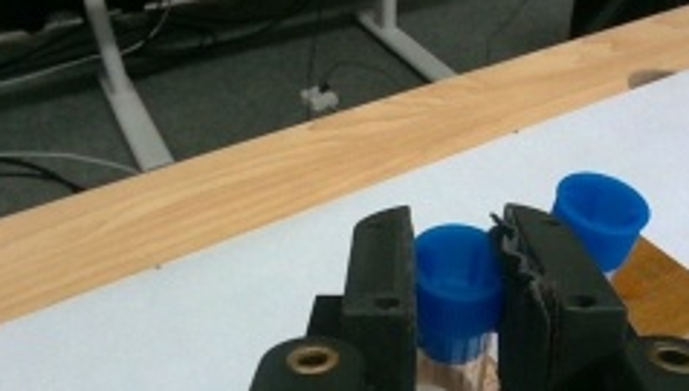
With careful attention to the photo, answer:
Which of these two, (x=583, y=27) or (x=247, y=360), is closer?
(x=247, y=360)

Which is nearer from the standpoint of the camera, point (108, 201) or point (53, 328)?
point (53, 328)

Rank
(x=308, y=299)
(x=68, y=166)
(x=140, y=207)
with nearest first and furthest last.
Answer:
(x=308, y=299) → (x=140, y=207) → (x=68, y=166)

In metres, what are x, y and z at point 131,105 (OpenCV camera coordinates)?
(-0.493, -0.206, 1.535)

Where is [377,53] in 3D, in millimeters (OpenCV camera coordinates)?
(97, -392, 1787)

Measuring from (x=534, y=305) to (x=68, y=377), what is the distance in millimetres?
204

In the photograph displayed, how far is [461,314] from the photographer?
0.09 meters

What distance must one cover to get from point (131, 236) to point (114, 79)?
1.34m

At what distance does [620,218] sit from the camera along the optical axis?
9.4 centimetres

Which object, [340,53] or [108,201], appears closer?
[108,201]

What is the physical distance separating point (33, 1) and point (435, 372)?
2.07 meters

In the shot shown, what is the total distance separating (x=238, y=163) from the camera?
14.45 inches

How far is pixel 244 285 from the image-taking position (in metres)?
0.26

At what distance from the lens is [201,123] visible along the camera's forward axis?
153.0cm

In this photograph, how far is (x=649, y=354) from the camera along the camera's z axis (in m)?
0.07

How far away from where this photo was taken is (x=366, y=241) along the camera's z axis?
8.9 centimetres

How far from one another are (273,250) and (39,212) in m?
0.14

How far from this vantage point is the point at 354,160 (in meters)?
0.36

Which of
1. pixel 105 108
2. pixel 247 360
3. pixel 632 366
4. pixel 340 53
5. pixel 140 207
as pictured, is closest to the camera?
pixel 632 366

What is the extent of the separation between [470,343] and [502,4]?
2098 mm

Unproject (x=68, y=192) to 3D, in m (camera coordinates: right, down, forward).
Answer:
(-0.566, -0.003, 1.349)

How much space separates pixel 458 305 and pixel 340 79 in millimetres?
1620

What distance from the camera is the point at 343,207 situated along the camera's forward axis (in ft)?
0.99
